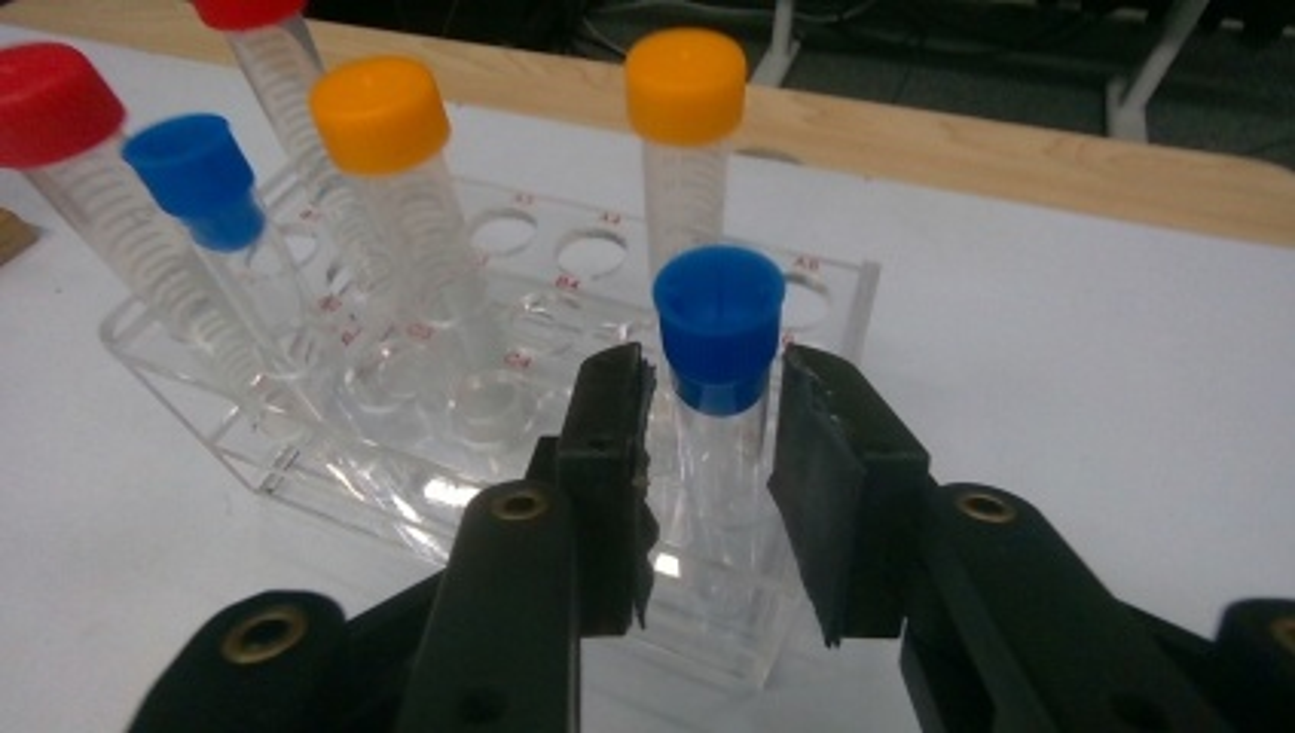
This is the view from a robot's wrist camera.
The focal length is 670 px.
How long is it, the cap at (716, 288)? (in centimeters) Round it.
~2 cm
Quick one: depth of the cap at (716, 288)? (in centimeters) Round it.
~7 cm
